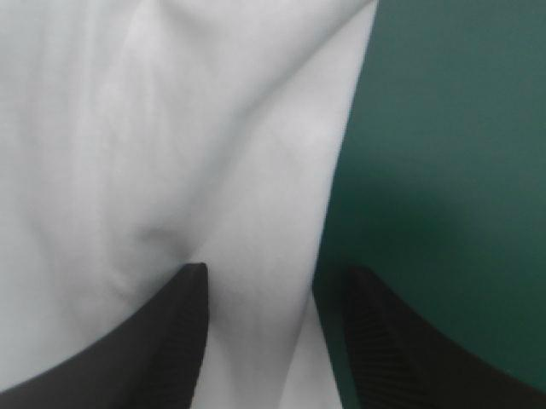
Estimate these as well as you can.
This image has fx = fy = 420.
1. Is the T-shirt near <171, 152> nearer the camera than the spot at <151, 336>, or is it the reverse?
the spot at <151, 336>
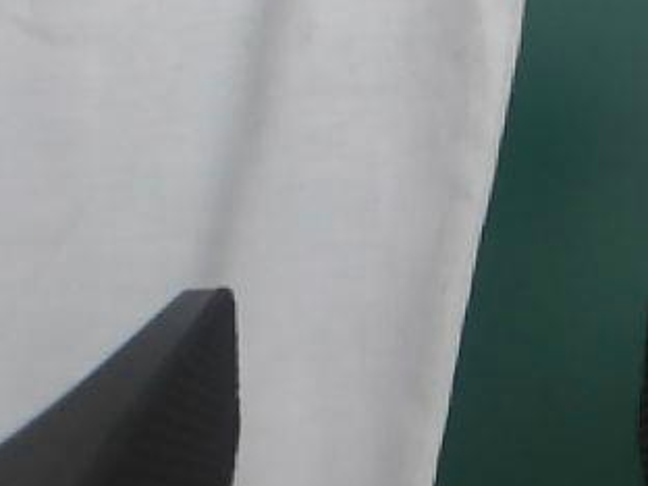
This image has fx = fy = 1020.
2. Is the spot at <206, 366> nearer the camera than the spot at <364, 308>, or is it the reverse?
the spot at <206, 366>
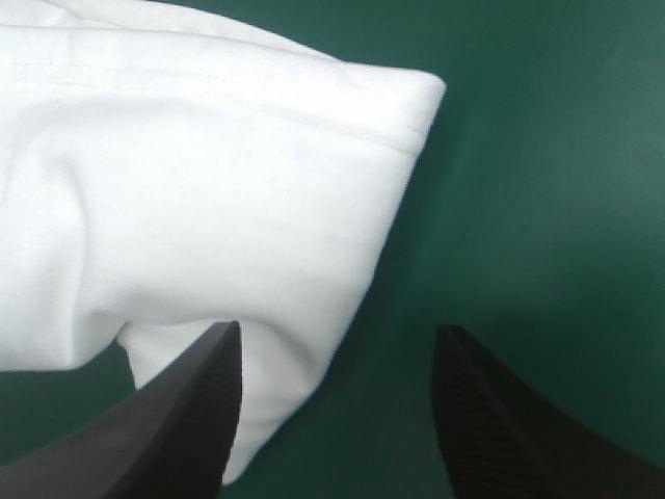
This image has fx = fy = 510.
3. Is the teal-green cover near <539, 209> nearer the camera than the spot at <216, 457>, or is it the reverse?
the spot at <216, 457>
